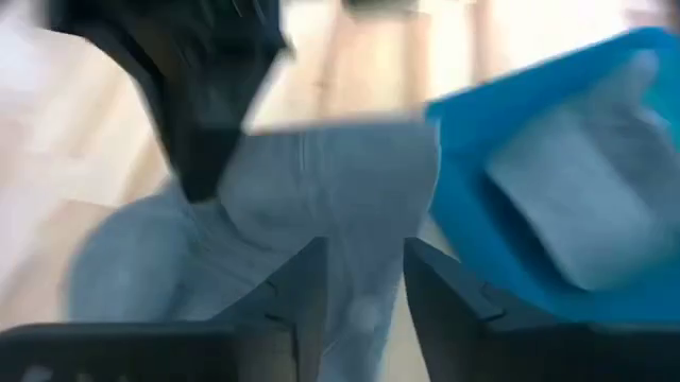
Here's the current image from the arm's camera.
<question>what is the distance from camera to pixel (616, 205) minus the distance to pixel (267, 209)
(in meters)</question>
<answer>0.048 m</answer>
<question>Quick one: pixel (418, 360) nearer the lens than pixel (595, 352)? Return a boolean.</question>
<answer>false</answer>
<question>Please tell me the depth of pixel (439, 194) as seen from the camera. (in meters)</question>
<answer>0.245 m</answer>
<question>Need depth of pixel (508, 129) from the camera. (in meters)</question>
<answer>0.310 m</answer>
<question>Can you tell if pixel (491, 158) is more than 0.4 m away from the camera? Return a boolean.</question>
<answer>false</answer>
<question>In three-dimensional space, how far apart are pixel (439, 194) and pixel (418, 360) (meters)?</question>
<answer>0.113 m</answer>
